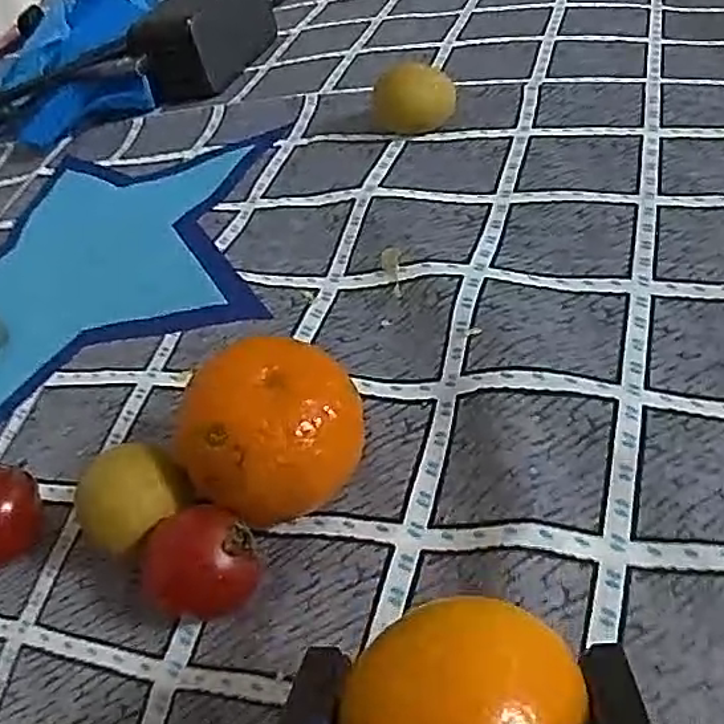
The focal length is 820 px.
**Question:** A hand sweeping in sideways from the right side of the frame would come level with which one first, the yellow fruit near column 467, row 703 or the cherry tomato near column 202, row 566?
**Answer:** The yellow fruit

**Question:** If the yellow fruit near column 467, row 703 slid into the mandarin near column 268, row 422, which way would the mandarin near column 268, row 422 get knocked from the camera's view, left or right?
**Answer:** Left

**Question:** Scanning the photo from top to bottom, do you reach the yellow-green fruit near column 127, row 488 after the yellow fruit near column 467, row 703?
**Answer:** No

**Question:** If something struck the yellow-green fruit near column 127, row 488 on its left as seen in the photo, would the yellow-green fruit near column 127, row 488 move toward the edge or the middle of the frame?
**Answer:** The middle

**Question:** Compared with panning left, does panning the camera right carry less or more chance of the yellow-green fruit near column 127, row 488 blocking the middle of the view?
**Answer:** Less

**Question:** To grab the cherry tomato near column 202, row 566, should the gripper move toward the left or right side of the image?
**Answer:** Left

